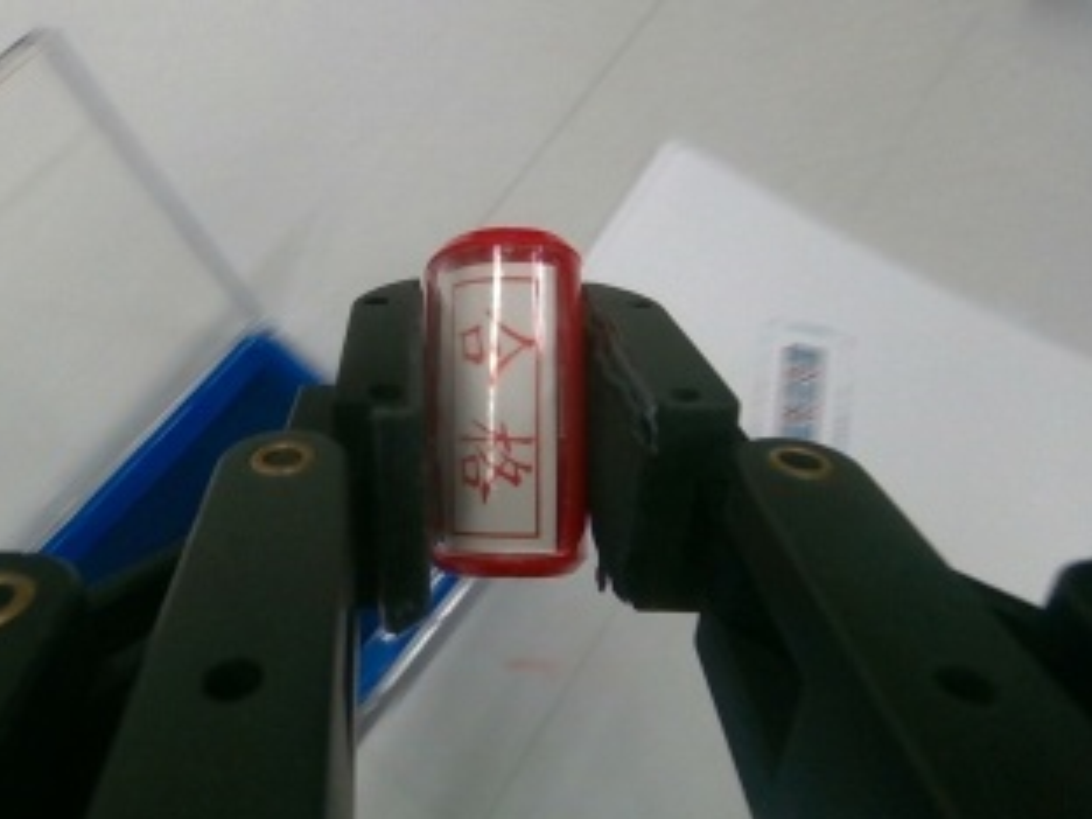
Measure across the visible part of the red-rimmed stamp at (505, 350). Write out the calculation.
True size ≈ 4.6 cm
Edge pixels: (505, 229), (505, 575)
Size in the image = 575 - 229 = 346 px
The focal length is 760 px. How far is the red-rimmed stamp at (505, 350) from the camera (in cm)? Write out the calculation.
Distance = focal length · true size / size in the image = 760 · 4.6 / 346 = 10.1 cm
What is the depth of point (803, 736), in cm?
6.2
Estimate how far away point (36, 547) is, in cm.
19.6
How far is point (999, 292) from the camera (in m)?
0.226
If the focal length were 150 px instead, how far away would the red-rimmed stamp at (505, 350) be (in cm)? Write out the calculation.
Distance = focal length · true size / size in the image = 150 · 4.6 / 346 = 2.0 cm
